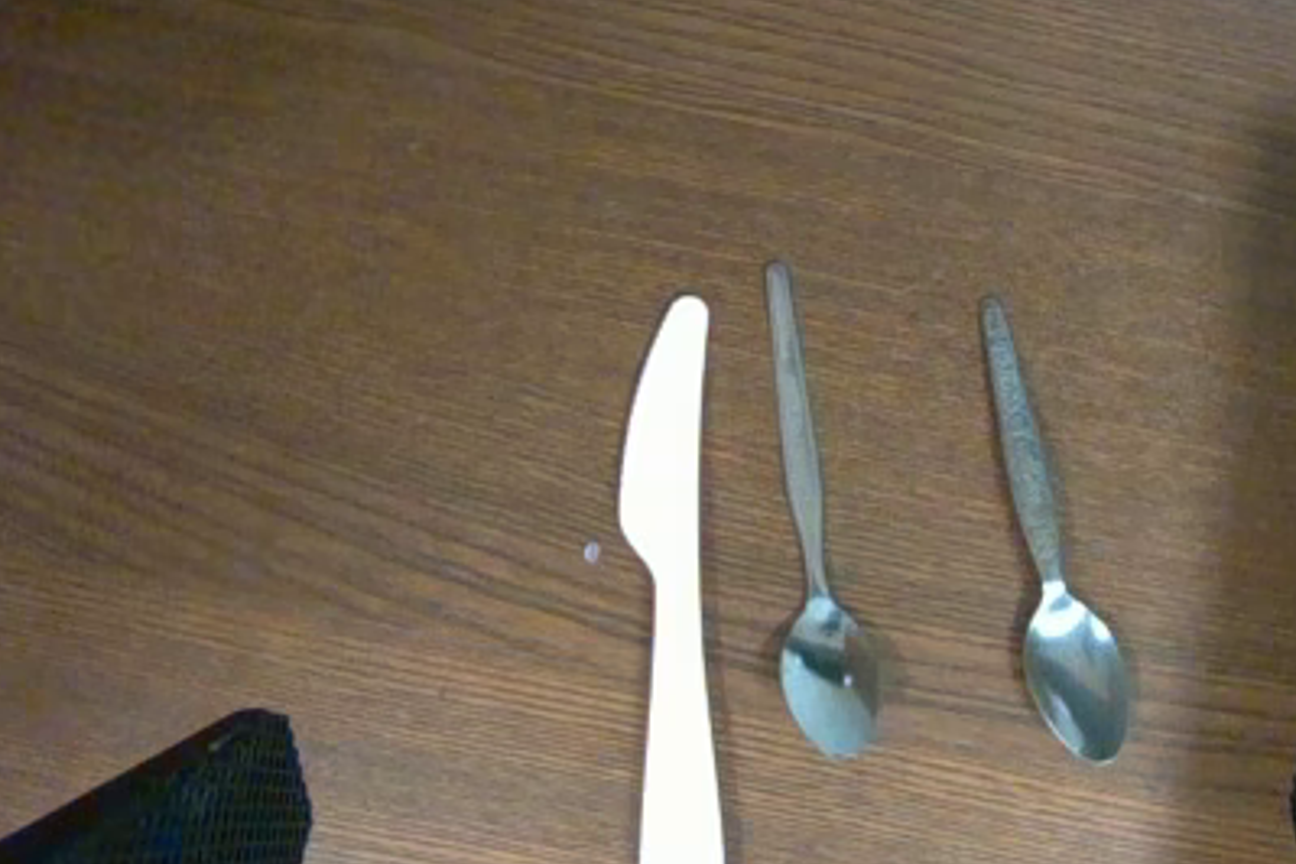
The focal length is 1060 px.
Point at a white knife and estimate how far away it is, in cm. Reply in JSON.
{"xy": [657, 482], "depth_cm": 30.4}
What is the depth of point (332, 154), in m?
0.32
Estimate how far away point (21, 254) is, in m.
0.31
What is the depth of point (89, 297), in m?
0.31
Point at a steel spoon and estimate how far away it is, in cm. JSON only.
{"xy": [829, 664], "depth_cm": 29.6}
